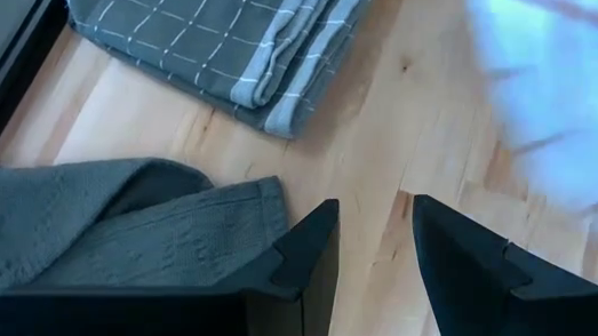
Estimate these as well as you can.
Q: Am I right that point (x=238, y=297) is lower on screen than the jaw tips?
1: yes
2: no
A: 1
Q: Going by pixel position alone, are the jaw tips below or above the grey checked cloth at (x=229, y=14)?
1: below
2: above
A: 1
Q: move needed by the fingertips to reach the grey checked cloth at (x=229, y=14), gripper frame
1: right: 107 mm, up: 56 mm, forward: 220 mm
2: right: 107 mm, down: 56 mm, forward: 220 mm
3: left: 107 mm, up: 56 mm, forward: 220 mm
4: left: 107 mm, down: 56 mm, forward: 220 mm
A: 3
